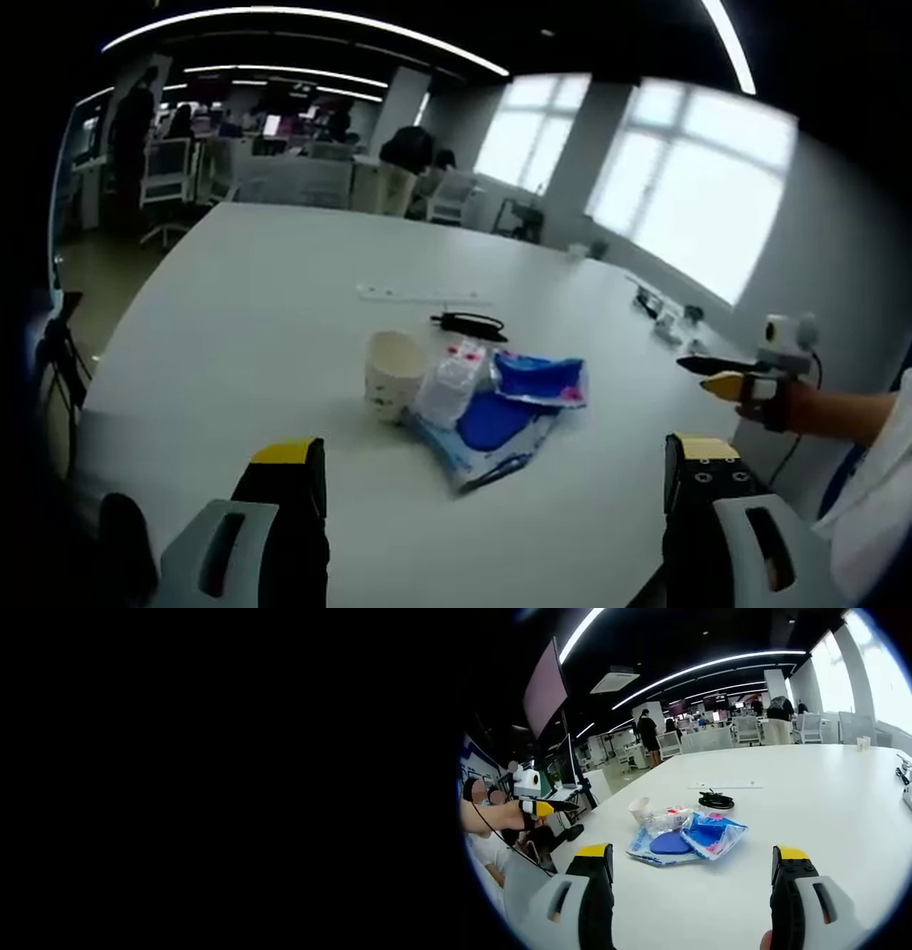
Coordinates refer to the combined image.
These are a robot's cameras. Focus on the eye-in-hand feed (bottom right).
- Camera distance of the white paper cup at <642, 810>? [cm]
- The white paper cup at <642, 810> sits about 38.4 cm away.
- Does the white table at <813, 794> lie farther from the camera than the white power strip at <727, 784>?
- No.
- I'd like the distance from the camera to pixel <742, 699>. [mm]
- Somewhere near 5033 mm.
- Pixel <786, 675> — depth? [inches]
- I'd say 151.2 in.
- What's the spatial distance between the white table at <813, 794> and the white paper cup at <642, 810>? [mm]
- About 510 mm.
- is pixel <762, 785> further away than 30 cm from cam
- Yes.
